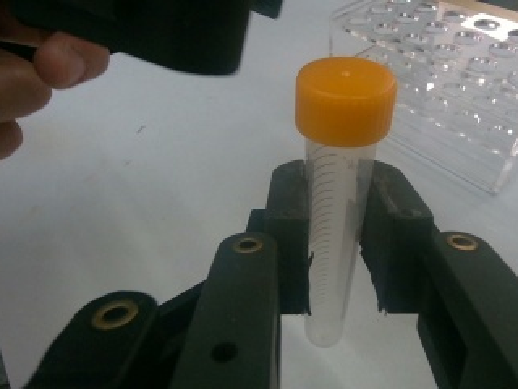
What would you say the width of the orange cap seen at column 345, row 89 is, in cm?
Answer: 1.9 cm
